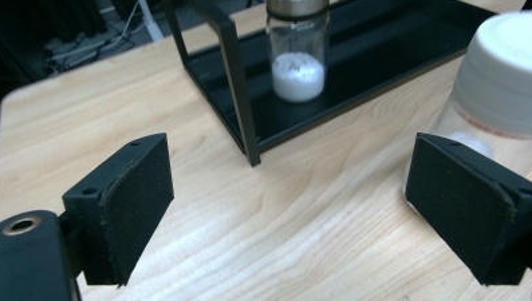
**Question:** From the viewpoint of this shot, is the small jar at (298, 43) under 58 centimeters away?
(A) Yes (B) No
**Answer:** A

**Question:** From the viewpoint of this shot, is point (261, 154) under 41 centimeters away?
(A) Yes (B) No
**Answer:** A

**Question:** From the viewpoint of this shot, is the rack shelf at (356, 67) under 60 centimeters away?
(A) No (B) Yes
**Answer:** B

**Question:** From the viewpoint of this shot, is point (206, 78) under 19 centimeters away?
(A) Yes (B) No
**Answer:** B

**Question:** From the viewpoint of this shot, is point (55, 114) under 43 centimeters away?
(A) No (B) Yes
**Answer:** B

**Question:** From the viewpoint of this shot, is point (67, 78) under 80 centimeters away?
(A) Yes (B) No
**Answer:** A

